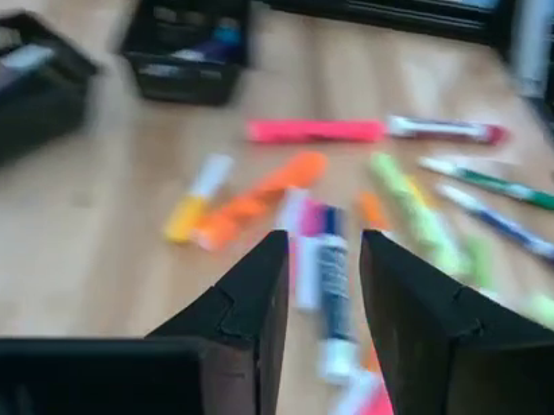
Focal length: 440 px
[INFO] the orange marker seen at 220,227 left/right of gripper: Left.
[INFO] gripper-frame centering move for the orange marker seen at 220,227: 5.5 centimeters to the left / 7.5 centimeters down.
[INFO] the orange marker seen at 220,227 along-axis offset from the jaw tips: 16.5 centimeters.
